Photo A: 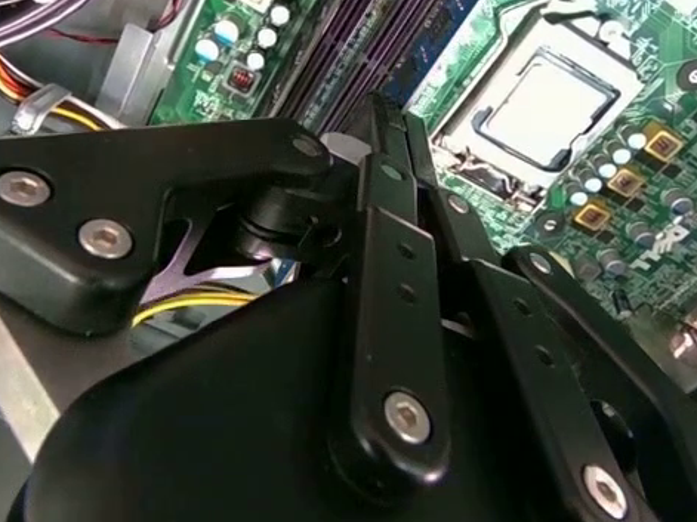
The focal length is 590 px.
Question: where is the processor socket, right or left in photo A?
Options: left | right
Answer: right

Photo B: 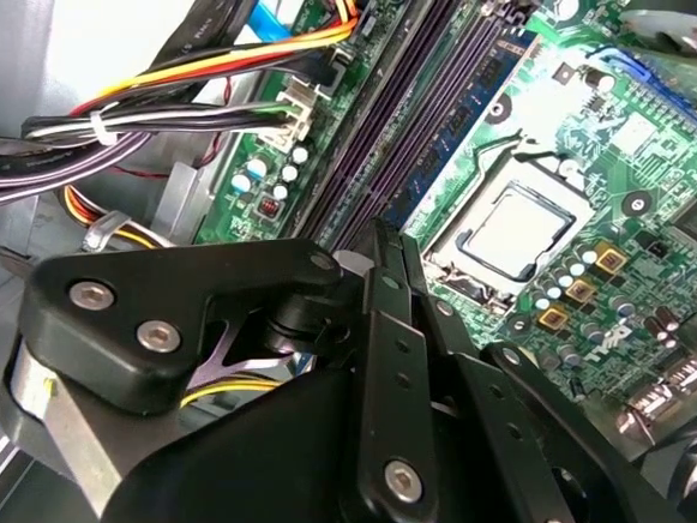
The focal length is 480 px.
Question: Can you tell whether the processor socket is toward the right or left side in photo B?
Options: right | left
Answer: right

